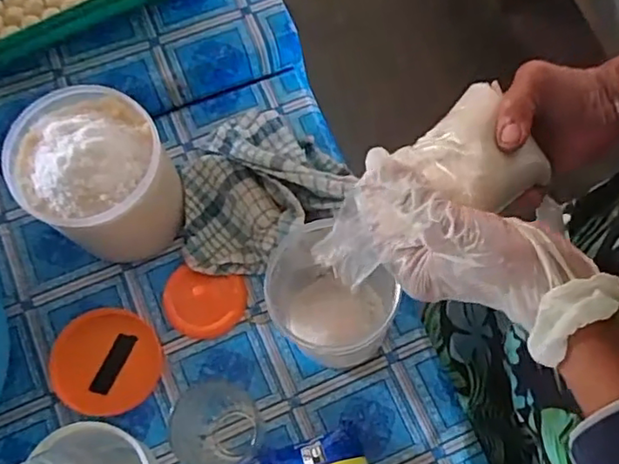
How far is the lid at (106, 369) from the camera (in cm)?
55.3
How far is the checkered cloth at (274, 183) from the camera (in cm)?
56.7
